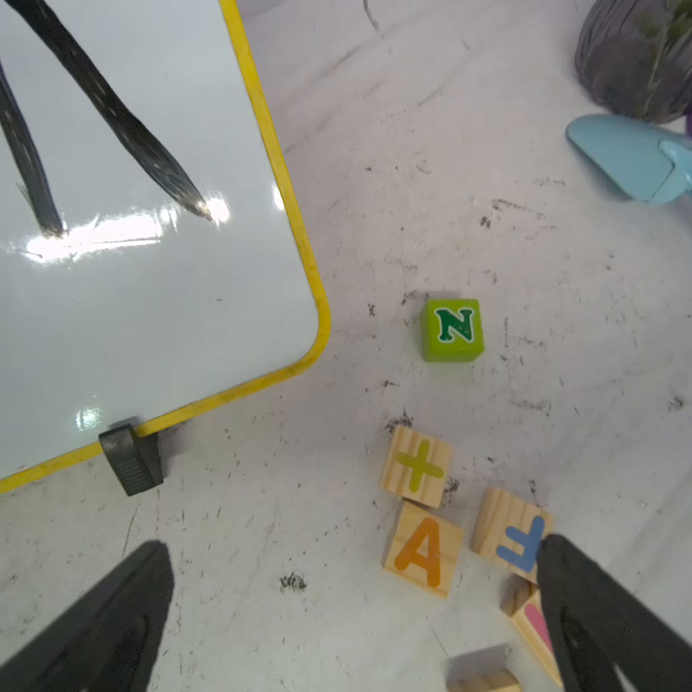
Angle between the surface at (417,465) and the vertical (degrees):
89 degrees
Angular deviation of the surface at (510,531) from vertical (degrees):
89 degrees
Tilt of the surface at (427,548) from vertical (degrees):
89 degrees
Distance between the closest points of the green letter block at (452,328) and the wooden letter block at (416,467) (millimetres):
38 mm
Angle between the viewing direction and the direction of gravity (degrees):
19 degrees
